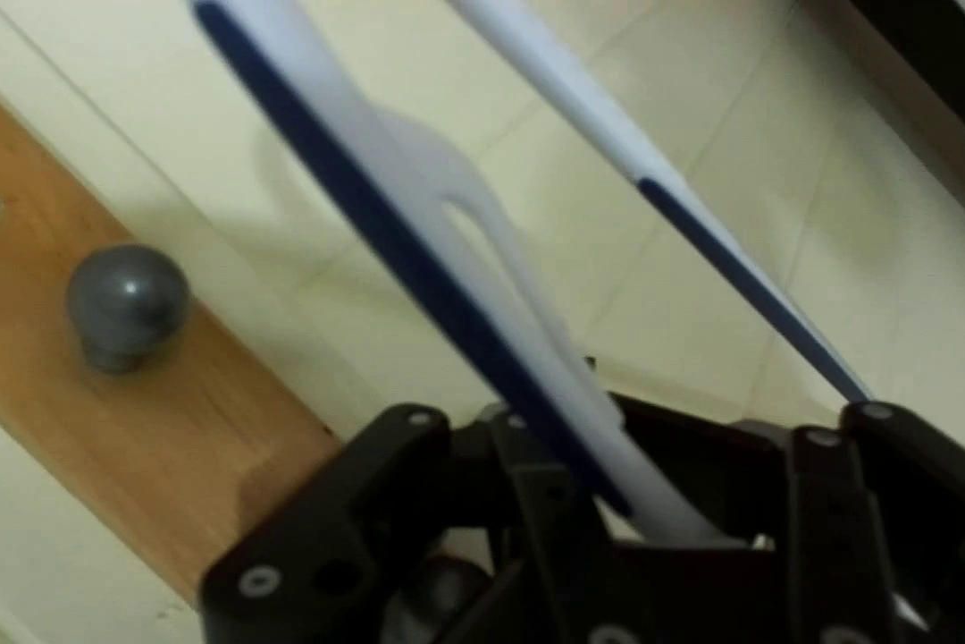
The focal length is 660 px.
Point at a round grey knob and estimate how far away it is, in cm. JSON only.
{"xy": [130, 293], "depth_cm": 11.3}
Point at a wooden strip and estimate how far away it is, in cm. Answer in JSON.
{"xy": [180, 444], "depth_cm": 13.4}
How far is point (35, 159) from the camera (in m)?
0.14
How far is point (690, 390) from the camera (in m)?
0.30
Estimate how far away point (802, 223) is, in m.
0.43
